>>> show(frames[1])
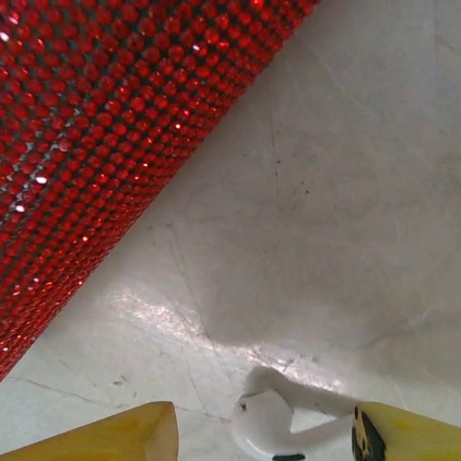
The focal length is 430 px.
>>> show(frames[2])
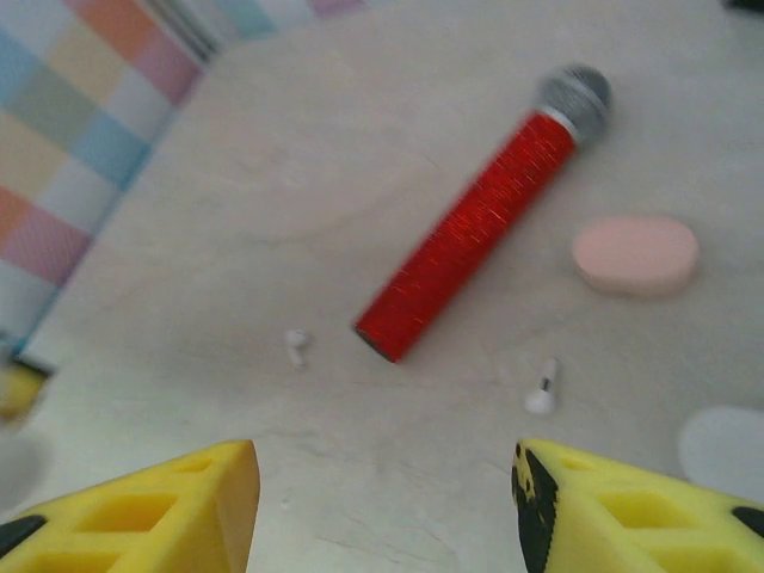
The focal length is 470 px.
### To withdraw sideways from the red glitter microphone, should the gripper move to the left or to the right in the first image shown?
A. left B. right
B.

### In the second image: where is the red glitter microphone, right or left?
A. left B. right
B.

